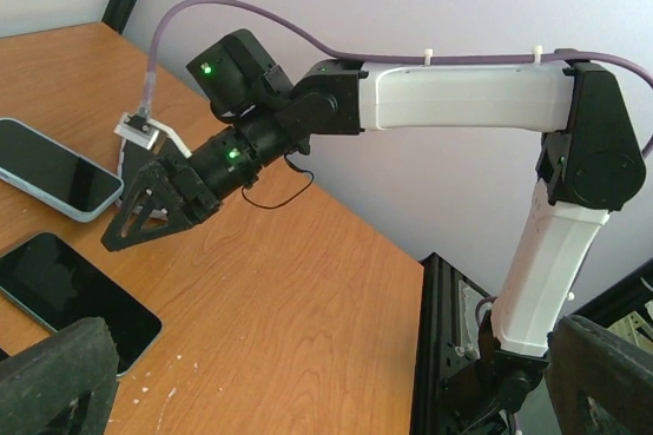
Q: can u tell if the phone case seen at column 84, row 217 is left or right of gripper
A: left
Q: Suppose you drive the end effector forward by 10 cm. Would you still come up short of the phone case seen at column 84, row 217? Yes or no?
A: yes
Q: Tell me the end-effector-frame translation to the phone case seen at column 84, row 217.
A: left: 24.6 cm; down: 15.8 cm; forward: 32.9 cm
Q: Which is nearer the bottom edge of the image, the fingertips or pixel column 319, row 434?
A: pixel column 319, row 434
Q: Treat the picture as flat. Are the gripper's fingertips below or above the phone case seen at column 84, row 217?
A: below
